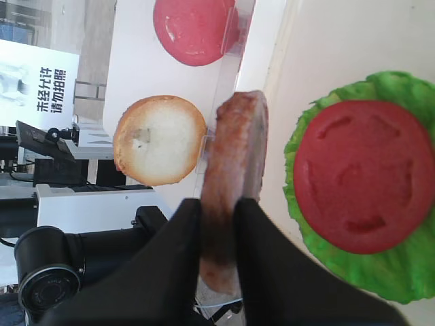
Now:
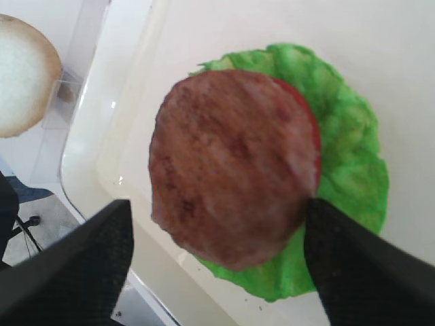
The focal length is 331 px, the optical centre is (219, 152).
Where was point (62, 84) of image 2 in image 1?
[207, 138]
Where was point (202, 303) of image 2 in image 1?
hidden
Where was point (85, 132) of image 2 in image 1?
hidden
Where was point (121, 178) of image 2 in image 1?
hidden
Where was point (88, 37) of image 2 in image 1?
[223, 100]
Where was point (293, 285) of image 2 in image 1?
[425, 287]
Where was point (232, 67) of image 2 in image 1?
[340, 100]
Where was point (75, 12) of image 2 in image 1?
[213, 84]
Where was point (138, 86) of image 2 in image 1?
hidden
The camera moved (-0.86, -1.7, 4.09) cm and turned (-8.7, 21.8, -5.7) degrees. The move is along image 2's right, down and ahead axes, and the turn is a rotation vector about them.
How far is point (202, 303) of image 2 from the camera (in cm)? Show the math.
In image 1: hidden, so can't triangulate
Depth by eye ≈ 20.4 cm
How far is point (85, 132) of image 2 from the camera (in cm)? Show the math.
In image 1: hidden, so can't triangulate
Depth by eye ≈ 25.1 cm
